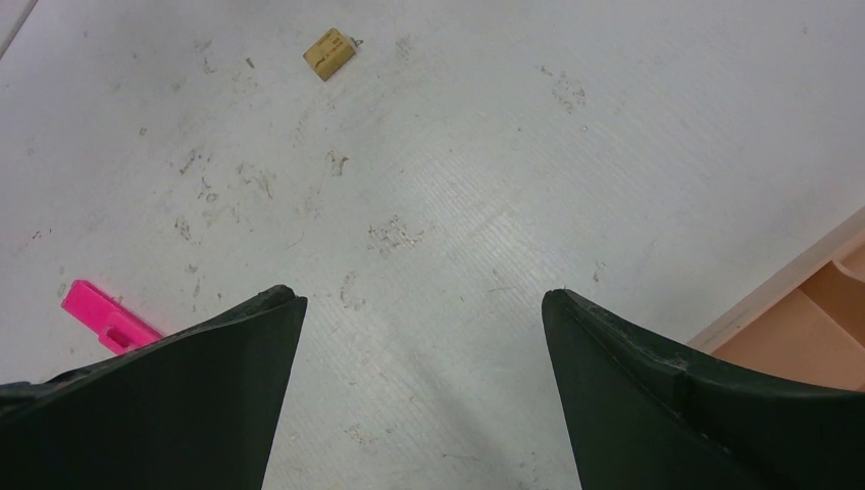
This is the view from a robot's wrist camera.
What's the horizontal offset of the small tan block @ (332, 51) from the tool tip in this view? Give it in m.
Left by 0.067 metres.
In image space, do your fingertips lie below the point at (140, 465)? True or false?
False.
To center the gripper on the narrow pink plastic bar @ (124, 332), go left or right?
Left.
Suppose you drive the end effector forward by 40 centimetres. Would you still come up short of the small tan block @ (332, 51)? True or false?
False.
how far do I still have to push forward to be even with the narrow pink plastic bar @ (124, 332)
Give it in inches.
2.9 inches.
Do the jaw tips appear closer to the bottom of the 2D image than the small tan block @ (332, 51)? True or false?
True.
